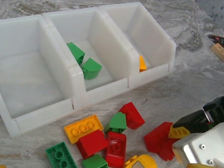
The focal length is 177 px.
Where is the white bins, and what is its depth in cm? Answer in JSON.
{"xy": [41, 116], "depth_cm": 27.0}
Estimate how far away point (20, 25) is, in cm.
29.8
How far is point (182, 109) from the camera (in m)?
0.40
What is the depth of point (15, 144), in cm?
28.0
